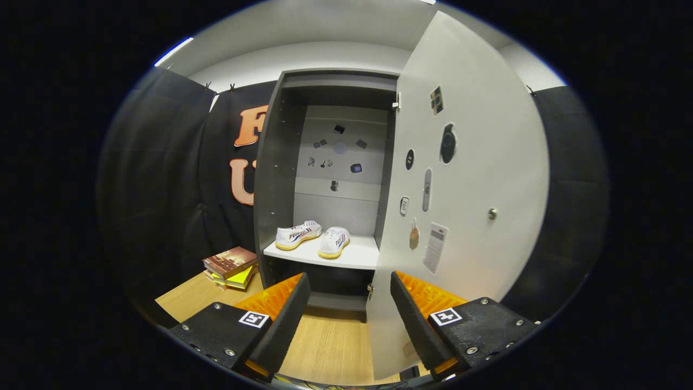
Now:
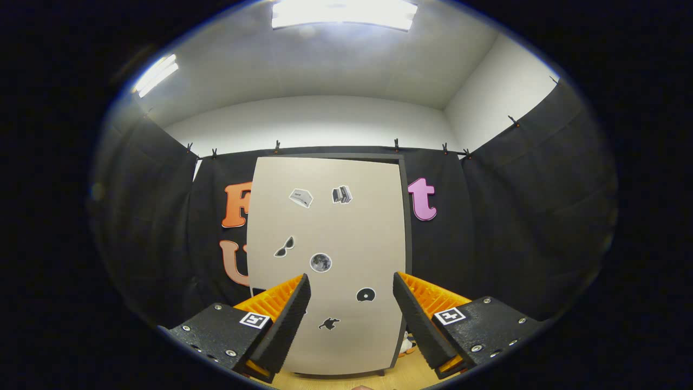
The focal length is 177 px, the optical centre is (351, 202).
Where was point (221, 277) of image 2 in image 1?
[226, 200]
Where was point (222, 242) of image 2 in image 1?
[232, 161]
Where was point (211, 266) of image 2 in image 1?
[219, 189]
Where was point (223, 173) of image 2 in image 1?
[240, 101]
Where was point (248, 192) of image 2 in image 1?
[263, 113]
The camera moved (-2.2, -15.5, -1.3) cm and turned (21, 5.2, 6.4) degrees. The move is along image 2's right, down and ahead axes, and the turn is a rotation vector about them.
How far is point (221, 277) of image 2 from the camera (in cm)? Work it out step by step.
Same point in image 1: (226, 200)
Lens distortion: too large to triangulate
Depth ≈ 81.7 cm
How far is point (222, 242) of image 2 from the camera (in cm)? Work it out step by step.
Same point in image 1: (232, 161)
Lens distortion: too large to triangulate
Depth ≈ 89.3 cm
